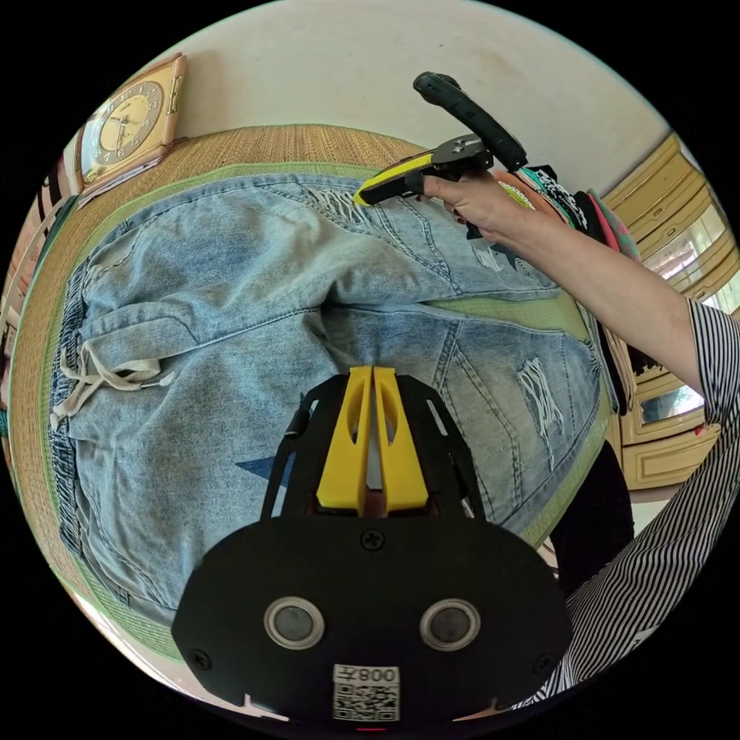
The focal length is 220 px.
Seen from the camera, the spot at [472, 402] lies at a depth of 0.218 metres.
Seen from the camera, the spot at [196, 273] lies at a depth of 0.157 metres.
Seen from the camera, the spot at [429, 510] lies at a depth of 0.062 metres.
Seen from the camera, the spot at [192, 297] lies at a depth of 0.147 metres.
